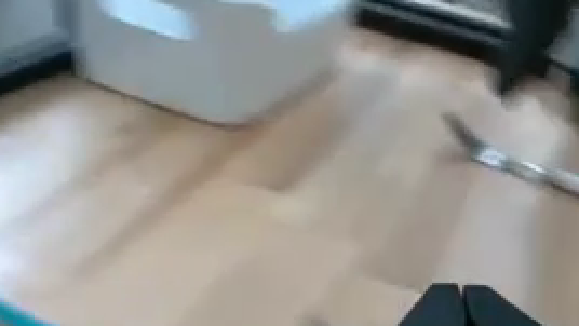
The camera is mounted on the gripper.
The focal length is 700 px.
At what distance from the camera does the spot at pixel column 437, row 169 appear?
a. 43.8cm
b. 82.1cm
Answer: a
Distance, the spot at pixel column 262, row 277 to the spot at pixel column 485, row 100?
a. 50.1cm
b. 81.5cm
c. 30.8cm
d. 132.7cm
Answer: c
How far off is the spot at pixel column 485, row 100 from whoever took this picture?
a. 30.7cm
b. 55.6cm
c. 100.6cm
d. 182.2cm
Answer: b
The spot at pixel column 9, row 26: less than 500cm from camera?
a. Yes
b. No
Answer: a
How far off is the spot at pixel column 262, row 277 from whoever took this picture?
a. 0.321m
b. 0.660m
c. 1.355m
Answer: a
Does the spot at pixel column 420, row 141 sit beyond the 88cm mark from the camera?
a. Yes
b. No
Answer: b
